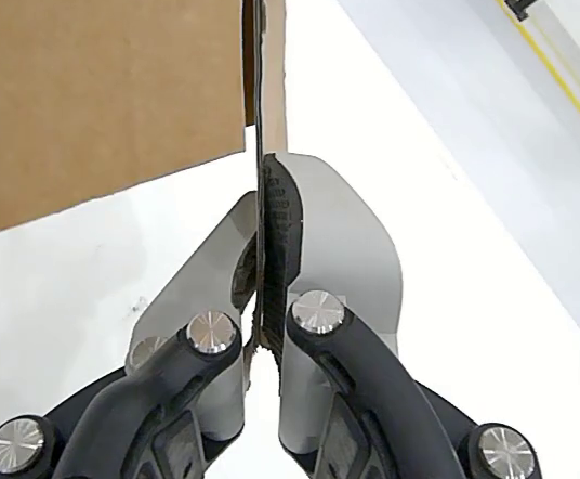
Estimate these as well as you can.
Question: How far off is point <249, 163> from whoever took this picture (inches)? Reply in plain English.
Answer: I'd estimate 12.8 inches.

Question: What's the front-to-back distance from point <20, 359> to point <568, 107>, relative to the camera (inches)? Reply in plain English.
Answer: It's 84.2 inches deeper.

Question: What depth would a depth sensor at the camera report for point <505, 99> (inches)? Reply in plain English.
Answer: Depth: 79.9 inches.

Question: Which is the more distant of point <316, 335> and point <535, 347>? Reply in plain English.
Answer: Point <535, 347> is the farther one.

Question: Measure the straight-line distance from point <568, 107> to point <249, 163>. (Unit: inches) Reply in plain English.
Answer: 96.9 inches

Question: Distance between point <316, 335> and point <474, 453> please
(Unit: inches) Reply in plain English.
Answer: Around 1.1 inches, point to point.

